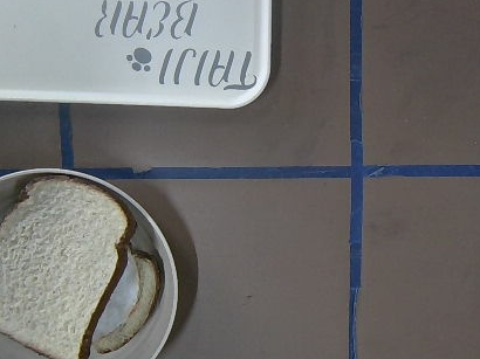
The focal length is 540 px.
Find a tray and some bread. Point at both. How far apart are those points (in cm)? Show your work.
Tray: pixel (108, 7), depth ~ 44.3 cm
Bread: pixel (55, 259), depth ~ 44.5 cm
Difference in the image plane ~ 21.0 cm
Depth difference = 44.5 - 44.3 = 0.2 cm
Straight-line distance = sqrt(difference in the image plane**2 + depth difference**2) = sqrt(21.0**2 + 0.2**2) = 21.0 cm
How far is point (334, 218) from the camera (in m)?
0.465
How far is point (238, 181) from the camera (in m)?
0.461
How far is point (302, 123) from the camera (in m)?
0.456
